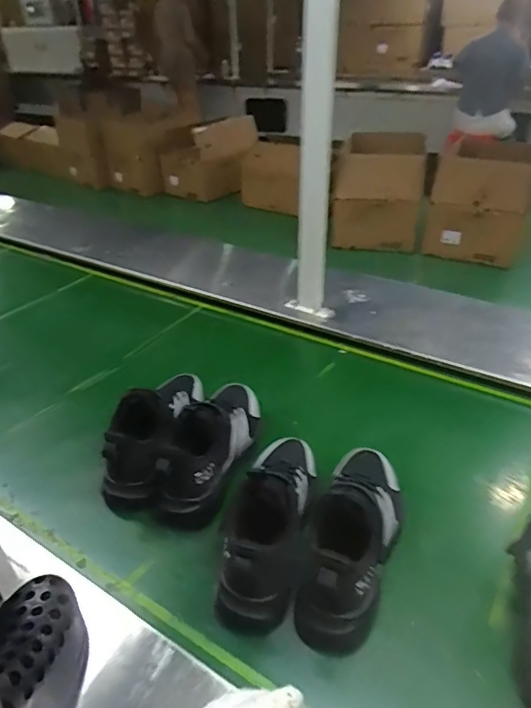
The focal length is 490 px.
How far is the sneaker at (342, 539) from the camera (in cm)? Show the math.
Opposite edges: (377, 450), (319, 652)
True size across the line of sight ≈ 21.9 cm
Size in the image = √((377 − 319)² + (652 − 450)²) = 210 px
Depth = focal length × true size ÷ size in the image = 490 × 21.9 ÷ 210 = 51.1 cm
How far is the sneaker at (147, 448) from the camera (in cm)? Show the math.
Opposite edges: (181, 374), (116, 511)
True size across the line of sight ≈ 20.6 cm
Size in the image = √((181 − 116)² + (511 − 374)²) = 152 px
Depth = focal length × true size ÷ size in the image = 490 × 20.6 ÷ 152 = 66.4 cm
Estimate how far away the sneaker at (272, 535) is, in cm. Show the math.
Opposite edges: (283, 437), (247, 633)
True size across the line of sight ≈ 21.9 cm
Size in the image = √((283 − 247)² + (633 − 437)²) = 199 px
Depth = focal length × true size ÷ size in the image = 490 × 21.9 ÷ 199 = 53.9 cm
